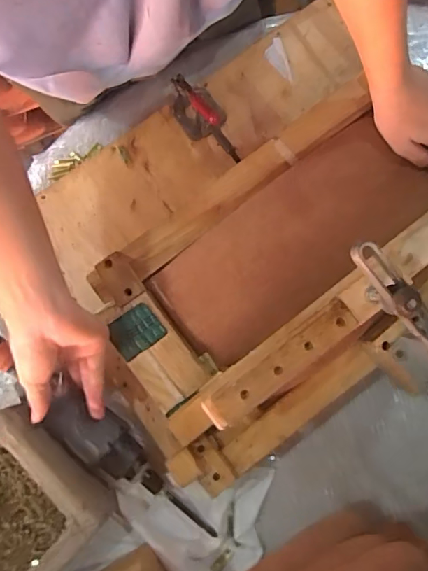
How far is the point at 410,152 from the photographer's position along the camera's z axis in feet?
1.686

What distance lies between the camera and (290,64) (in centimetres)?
61.1

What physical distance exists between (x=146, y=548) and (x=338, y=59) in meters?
0.642

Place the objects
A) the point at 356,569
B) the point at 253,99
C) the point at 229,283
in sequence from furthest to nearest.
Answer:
the point at 253,99, the point at 229,283, the point at 356,569

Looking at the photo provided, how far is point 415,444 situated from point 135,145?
0.512 meters

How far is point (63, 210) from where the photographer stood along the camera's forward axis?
0.627 meters

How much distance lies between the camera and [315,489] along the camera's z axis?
0.594 meters

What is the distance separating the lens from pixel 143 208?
0.617 m

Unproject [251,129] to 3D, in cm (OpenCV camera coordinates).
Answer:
(5.3, -21.2, 61.0)

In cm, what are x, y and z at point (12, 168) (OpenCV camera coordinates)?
(-17.5, -11.0, 43.8)

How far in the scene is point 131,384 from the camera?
24.03 inches

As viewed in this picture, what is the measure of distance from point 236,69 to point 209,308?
329mm

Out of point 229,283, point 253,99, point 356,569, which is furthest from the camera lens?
point 253,99

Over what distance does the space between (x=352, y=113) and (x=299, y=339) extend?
289 mm

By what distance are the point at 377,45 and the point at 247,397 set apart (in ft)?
1.170

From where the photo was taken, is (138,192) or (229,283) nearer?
(229,283)

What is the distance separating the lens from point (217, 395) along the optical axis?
0.462m

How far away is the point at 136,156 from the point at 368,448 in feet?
1.529

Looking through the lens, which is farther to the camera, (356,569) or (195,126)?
(195,126)

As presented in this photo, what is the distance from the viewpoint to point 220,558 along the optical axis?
595mm

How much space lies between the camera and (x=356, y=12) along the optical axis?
39.0 centimetres

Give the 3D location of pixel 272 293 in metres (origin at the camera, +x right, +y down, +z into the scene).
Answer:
(0.070, 0.003, 0.540)

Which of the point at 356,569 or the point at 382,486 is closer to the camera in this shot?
the point at 356,569
